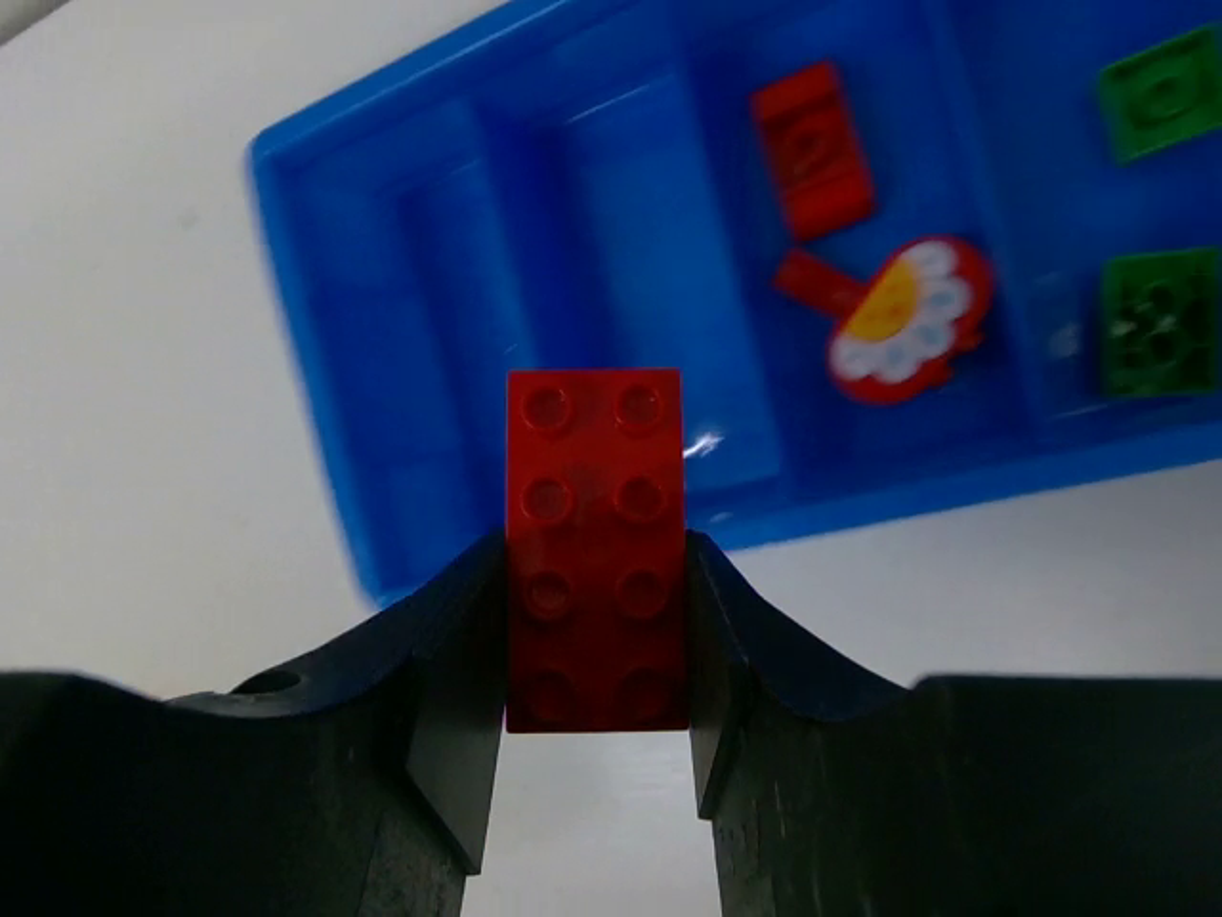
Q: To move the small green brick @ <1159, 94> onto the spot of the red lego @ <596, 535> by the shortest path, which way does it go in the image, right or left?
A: left
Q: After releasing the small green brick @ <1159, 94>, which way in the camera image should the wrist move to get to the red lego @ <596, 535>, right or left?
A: left
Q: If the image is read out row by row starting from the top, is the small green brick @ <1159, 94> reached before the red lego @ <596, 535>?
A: yes
